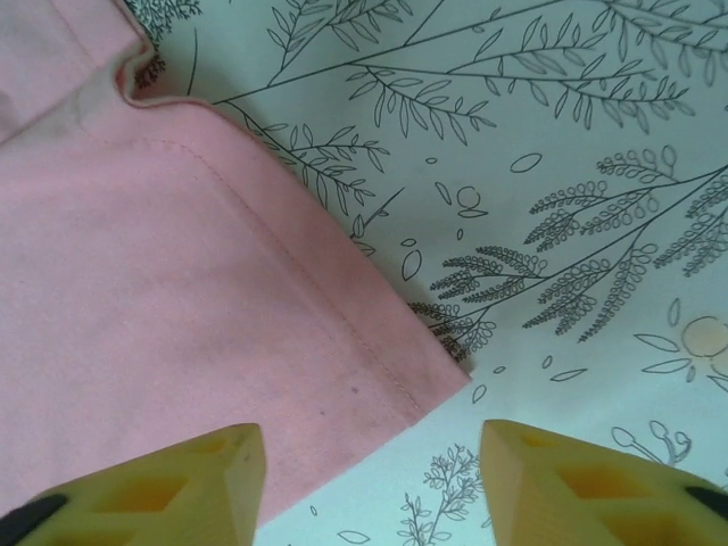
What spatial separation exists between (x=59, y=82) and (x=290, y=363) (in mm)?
119

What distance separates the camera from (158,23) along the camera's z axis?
13.2 centimetres

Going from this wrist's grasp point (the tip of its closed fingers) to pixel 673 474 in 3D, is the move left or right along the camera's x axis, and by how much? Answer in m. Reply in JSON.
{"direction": "right", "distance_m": 0.045}

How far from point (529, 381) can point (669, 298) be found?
40mm

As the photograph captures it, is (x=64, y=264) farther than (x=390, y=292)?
Yes

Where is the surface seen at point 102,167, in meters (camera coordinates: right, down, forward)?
(-0.086, -0.034, 0.144)

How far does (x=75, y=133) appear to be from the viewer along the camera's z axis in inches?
5.70

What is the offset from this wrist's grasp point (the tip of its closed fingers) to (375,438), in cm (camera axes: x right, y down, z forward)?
(0.1, 1.4, 3.9)

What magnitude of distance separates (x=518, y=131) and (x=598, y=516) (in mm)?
87

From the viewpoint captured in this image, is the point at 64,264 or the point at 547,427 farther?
the point at 64,264

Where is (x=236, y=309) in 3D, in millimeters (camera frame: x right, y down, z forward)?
(-41, 12, 138)

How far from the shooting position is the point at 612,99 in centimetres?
10.6

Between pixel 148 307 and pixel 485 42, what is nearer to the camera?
pixel 485 42

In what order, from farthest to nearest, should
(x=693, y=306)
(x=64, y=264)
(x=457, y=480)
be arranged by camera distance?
(x=64, y=264) → (x=457, y=480) → (x=693, y=306)

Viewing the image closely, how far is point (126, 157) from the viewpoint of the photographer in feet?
0.463

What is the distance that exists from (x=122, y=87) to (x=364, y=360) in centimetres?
11.2

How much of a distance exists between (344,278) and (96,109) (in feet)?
0.322

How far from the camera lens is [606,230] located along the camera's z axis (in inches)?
4.33

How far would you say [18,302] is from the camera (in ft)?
0.525

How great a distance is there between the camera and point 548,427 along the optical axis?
0.393ft

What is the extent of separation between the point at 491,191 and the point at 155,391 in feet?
0.414

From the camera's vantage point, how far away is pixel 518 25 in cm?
10.9

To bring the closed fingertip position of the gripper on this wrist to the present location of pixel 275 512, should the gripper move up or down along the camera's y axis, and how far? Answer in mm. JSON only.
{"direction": "down", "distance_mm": 43}

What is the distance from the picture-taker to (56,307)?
0.156 m

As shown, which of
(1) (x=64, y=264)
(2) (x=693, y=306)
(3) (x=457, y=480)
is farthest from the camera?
(1) (x=64, y=264)

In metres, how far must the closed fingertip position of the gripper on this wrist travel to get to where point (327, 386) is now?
0.043

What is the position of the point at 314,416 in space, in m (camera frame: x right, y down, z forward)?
(-0.016, 0.044, 0.136)
